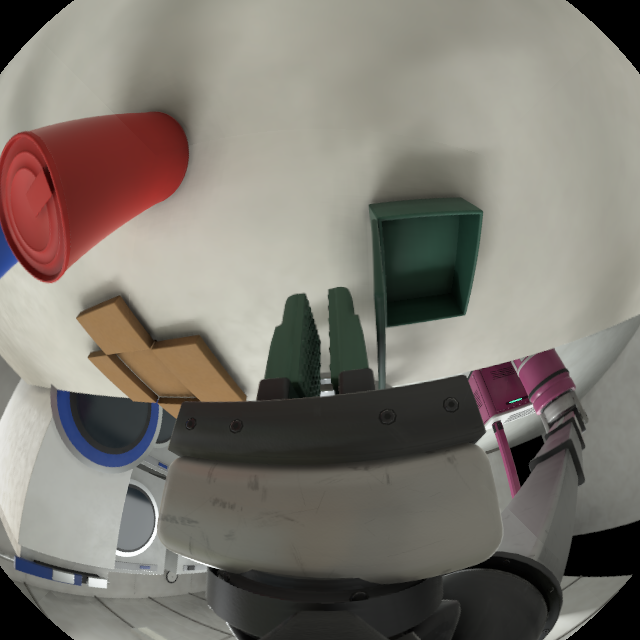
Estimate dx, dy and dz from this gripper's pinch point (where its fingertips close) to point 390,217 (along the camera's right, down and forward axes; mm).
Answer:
(43, -64, 10)

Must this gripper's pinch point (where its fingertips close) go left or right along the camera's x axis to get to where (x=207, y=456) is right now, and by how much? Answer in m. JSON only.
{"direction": "left", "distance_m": 0.035}

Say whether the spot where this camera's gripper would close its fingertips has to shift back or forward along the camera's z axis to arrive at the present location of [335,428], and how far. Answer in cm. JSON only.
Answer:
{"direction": "back", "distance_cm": 7.2}

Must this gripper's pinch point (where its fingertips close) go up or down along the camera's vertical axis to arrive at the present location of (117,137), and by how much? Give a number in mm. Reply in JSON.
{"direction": "up", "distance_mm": 91}

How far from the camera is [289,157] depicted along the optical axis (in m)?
0.144

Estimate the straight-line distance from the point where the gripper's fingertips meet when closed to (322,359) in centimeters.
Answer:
16.8

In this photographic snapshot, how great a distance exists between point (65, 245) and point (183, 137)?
0.395ft

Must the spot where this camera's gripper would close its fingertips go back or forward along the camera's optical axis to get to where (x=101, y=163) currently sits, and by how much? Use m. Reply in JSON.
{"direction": "back", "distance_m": 0.070}

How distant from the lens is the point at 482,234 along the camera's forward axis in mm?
177

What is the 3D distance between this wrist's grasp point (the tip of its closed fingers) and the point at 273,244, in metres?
0.095

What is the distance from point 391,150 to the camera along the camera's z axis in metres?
0.138

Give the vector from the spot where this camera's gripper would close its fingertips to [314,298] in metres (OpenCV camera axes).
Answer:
(-0.007, -0.019, 0.098)

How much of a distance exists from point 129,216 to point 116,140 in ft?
0.169

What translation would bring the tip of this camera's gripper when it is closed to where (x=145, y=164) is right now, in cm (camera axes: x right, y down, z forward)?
(-10.2, -8.7, -3.8)

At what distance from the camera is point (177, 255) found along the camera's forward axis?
19.4 cm

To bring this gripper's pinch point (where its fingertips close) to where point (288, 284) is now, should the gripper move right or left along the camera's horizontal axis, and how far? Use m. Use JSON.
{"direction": "left", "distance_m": 0.031}

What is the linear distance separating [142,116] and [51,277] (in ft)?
0.366

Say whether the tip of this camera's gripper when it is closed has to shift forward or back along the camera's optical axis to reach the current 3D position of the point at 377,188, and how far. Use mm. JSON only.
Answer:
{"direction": "forward", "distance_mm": 28}

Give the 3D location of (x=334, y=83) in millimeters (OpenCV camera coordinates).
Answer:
(10, -156, 106)

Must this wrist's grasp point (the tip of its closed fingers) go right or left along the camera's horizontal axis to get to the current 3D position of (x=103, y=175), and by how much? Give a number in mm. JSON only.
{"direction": "left", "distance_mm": 102}
